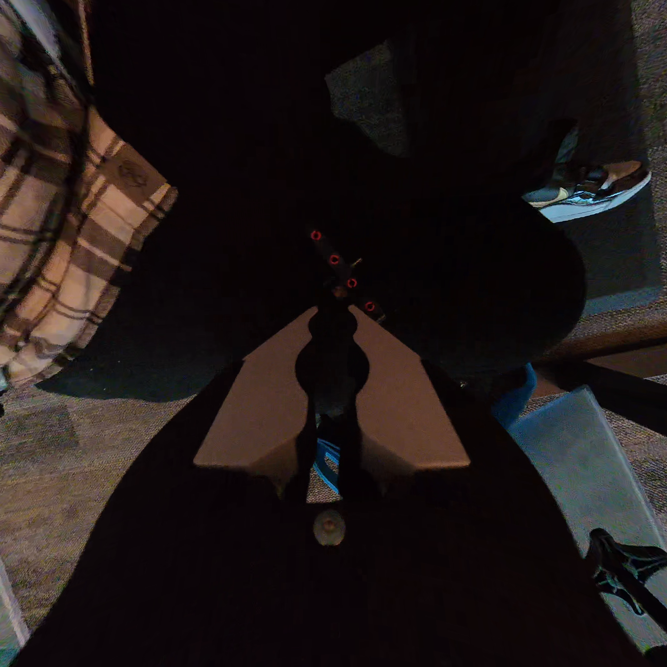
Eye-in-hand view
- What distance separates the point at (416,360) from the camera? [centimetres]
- 9.5 centimeters
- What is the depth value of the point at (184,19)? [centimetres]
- 12.2 centimeters
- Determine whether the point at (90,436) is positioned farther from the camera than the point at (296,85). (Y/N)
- Y
